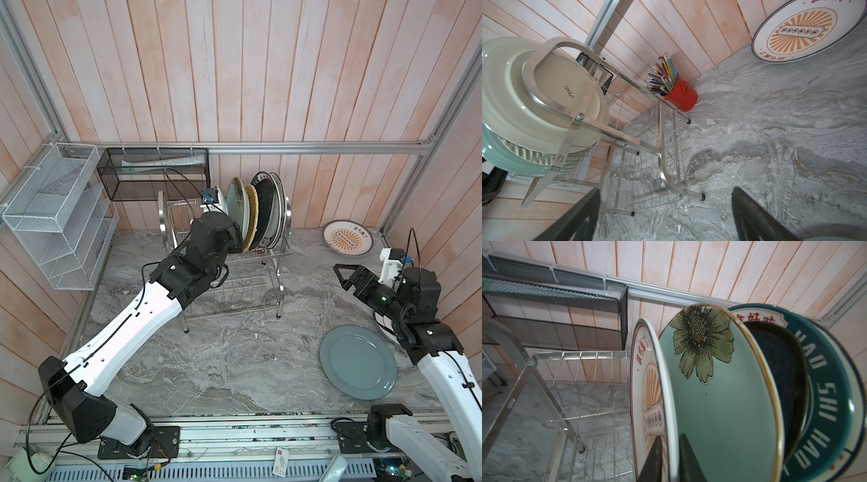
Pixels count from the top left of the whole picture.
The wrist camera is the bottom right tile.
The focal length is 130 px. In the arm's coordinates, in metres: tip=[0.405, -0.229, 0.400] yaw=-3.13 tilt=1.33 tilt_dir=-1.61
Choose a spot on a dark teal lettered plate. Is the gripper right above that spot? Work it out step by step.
Dark teal lettered plate: at (825, 387)
Where the gripper would land: (669, 443)
Offset right in the image ≈ 0.123 m
Offset up in the image ≈ 0.034 m
Image right, in the arm's axes = (cos(yaw), sin(yaw)) = (cos(-3.13), sin(-3.13)) = (-1.000, -0.012)
Image up, in the arm's axes = (-sin(yaw), cos(yaw)) = (0.012, -1.000)
Move = offset right · image right + offset up · image up = 0.123 · (-1.000, -0.012) + 0.034 · (0.012, -1.000) = (-0.123, -0.035) m
Goal = tip + move = (0.405, -0.229) + (-0.123, -0.035) = (0.282, -0.264) m
Length of the move = √((-0.123)² + (-0.035)²) = 0.128 m
Lined up (within 0.02 m)? 0.128 ≥ 0.02, so no
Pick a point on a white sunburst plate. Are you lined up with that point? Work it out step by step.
White sunburst plate: at (648, 404)
Where the gripper would land: (669, 443)
Offset right in the image ≈ -0.015 m
Offset up in the image ≈ 0.056 m
Image right, in the arm's axes = (cos(yaw), sin(yaw)) = (cos(-3.13), sin(-3.13)) = (-1.000, -0.012)
Image up, in the arm's axes = (-sin(yaw), cos(yaw)) = (0.012, -1.000)
Move = offset right · image right + offset up · image up = -0.015 · (-1.000, -0.012) + 0.056 · (0.012, -1.000) = (0.016, -0.056) m
Goal = tip + move = (0.405, -0.229) + (0.016, -0.056) = (0.421, -0.285) m
Length of the move = √(0.016² + (-0.056)²) = 0.058 m
Lined up (within 0.02 m)? 0.058 ≥ 0.02, so no
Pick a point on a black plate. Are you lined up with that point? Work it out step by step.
Black plate: at (784, 377)
Where the gripper would land: (669, 443)
Offset right in the image ≈ 0.108 m
Offset up in the image ≈ 0.052 m
Image right, in the arm's axes = (cos(yaw), sin(yaw)) = (cos(-3.13), sin(-3.13)) = (-1.000, -0.012)
Image up, in the arm's axes = (-sin(yaw), cos(yaw)) = (0.012, -1.000)
Move = offset right · image right + offset up · image up = 0.108 · (-1.000, -0.012) + 0.052 · (0.012, -1.000) = (-0.107, -0.053) m
Goal = tip + move = (0.405, -0.229) + (-0.107, -0.053) = (0.298, -0.282) m
Length of the move = √((-0.107)² + (-0.053)²) = 0.119 m
Lined up (within 0.02 m)? 0.119 ≥ 0.02, so no
